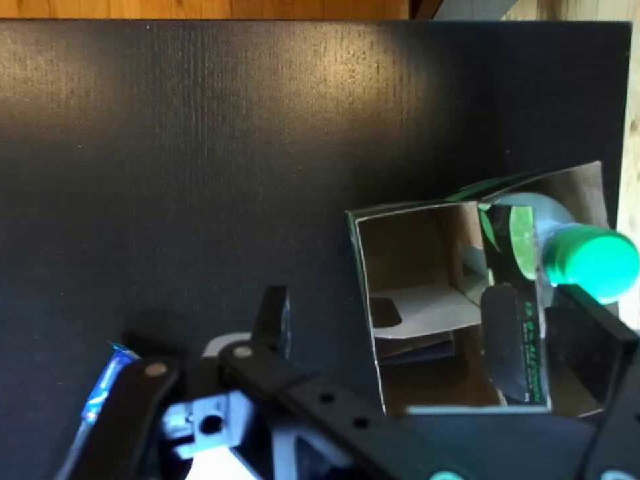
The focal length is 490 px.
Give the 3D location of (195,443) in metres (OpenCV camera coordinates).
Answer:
(-0.029, 0.047, 0.113)

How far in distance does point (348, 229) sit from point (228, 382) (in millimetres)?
230

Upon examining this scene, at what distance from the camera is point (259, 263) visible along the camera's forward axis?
0.34 metres

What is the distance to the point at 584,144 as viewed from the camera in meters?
0.32

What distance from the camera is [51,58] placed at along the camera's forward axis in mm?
330

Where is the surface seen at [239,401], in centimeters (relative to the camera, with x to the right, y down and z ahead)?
(-1.9, 3.7, 11.2)

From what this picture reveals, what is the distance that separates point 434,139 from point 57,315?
288 mm

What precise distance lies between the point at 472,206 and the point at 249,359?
131mm

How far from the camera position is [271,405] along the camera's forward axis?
0.311ft

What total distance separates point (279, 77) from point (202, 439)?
26.3 centimetres

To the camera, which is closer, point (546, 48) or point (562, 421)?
point (562, 421)

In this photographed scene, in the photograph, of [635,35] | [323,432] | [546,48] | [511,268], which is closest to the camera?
[323,432]

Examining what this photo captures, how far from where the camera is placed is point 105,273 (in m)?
0.34

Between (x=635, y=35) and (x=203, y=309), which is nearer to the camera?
(x=203, y=309)

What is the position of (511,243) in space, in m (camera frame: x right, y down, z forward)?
(0.069, 0.001, 0.175)

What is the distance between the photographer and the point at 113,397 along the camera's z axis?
0.10 meters

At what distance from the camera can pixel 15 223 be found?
34.2 cm

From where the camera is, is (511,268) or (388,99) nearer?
(511,268)

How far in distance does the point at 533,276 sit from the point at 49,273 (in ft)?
1.04

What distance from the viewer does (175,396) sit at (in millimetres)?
101

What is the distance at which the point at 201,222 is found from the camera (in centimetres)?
33.8

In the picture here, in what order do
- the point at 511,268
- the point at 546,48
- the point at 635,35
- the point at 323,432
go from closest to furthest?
the point at 323,432
the point at 511,268
the point at 546,48
the point at 635,35

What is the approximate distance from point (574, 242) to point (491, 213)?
3.3cm
